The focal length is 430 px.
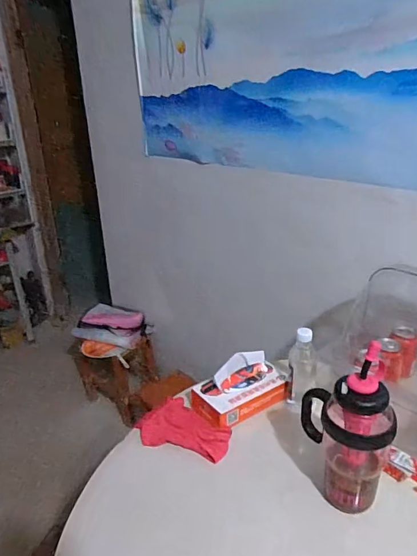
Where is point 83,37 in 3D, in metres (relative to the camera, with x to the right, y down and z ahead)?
(-0.485, -0.935, 1.682)

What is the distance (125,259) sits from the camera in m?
2.016

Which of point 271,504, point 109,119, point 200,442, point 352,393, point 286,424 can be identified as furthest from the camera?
point 109,119

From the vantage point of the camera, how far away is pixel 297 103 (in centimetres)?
109.1

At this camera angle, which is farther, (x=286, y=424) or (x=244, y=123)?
(x=244, y=123)

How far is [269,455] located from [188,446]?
0.514ft

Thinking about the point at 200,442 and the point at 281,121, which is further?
the point at 281,121

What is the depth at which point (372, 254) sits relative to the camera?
3.830ft

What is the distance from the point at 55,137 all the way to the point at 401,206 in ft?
7.049

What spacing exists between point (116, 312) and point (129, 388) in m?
0.344

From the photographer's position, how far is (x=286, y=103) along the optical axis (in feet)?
3.669

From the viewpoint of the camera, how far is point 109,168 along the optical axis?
1924 mm

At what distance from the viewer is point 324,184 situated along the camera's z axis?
3.740 ft

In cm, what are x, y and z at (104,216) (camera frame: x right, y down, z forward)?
(-48.3, -28.4, 200.5)

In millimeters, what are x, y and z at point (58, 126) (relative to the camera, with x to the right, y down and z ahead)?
(-894, -905, 2582)

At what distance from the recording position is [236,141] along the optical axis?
1283mm

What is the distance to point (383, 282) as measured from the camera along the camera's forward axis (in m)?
0.989

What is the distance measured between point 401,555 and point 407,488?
12.8cm

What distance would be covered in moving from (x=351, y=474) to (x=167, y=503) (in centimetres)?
30.9

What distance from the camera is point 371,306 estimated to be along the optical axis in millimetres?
1007

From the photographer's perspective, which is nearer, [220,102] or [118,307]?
[220,102]

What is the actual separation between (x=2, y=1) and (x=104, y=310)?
5.266ft

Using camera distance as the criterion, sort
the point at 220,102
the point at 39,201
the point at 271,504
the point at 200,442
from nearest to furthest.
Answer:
the point at 271,504 < the point at 200,442 < the point at 220,102 < the point at 39,201
